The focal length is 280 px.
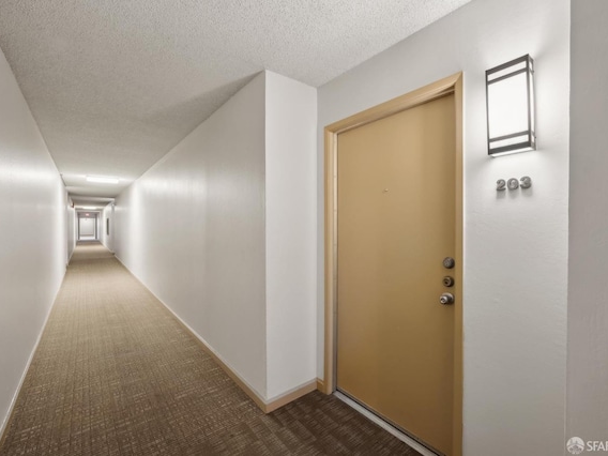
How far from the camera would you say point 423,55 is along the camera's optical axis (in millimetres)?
1729

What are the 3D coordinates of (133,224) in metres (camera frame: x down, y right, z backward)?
(-0.10, -4.69, -7.50)

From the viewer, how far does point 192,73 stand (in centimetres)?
220

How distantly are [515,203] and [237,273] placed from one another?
6.82ft

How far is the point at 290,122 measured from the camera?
7.52 ft

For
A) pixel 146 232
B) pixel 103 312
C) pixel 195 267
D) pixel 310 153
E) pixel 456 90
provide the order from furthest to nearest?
1. pixel 146 232
2. pixel 103 312
3. pixel 195 267
4. pixel 310 153
5. pixel 456 90

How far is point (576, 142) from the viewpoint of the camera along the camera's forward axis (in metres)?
0.60

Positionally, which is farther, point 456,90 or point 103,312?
point 103,312

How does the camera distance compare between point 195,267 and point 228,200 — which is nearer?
point 228,200

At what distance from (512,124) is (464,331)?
1062mm

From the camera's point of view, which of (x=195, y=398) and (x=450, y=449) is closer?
(x=450, y=449)

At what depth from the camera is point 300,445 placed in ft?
5.91

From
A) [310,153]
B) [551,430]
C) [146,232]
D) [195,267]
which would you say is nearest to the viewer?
[551,430]

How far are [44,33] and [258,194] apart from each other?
166 cm

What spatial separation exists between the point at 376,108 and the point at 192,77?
1.51m

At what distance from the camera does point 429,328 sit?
1.75 metres

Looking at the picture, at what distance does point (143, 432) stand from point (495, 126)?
2.79 m

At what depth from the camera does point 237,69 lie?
2.15m

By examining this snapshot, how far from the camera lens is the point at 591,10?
0.57 metres

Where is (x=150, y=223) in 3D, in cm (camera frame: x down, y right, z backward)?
(-10, -319, -567)

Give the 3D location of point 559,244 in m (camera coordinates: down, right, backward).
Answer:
(0.07, 1.11, -1.25)

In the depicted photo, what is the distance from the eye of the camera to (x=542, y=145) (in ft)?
4.17

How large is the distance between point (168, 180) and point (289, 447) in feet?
13.5
